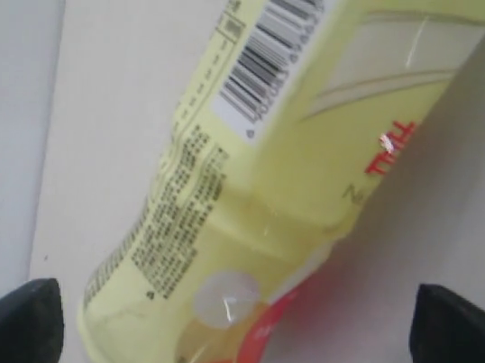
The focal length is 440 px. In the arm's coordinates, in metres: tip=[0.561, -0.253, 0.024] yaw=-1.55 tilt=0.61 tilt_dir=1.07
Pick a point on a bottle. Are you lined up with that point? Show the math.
Bottle: at (249, 208)
Where the gripper would land if it went straight down: (250, 310)
Offset right in the image ≈ 0.006 m
Offset up in the image ≈ 0.029 m
Image right, in the arm's axes = (cos(yaw), sin(yaw)) = (cos(-1.55), sin(-1.55)) = (0.021, -1.000)
Image up, in the arm's axes = (-sin(yaw), cos(yaw)) = (1.000, 0.021)
Move = offset right × image right + offset up × image up = 0.006 × (0.021, -1.000) + 0.029 × (1.000, 0.021) = (0.029, -0.005) m
Goal = tip + move = (0.561, -0.253) + (0.029, -0.005) = (0.590, -0.258) m
Distance to move = √(0.029² + (-0.005)²) = 0.029 m
Lined up (within 0.02 m)? 0.029 ≥ 0.02, so no
